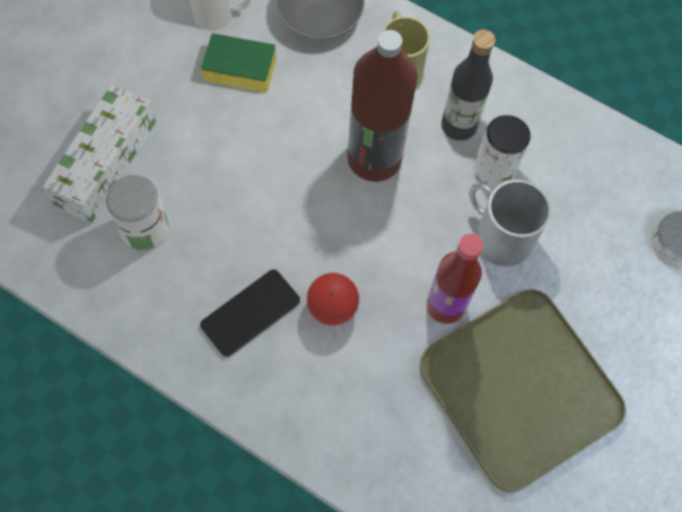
Distance of the bottle at <469, 89> from the lens? Measure in metres.
~1.3 metres

Straight-line distance, the sponge at <238, 62> to the bottle at <469, 89>? Measure in metres.
~0.4 metres

Next, the distance between the box at <101, 154> and pixel <404, 431>. Measure in metres.
~0.6 metres

Checking: how far is the box at <101, 154> from my camera right now? Measure in metres.
~1.4 metres

Camera distance of the can at <501, 150>? Measure in metres.
~1.3 metres

Now determine: pixel <632, 27> or pixel <201, 323>, which is farther from the camera?
pixel <632, 27>

camera to the sponge at <238, 62> distance pls
Measure in metres.
~1.5 metres

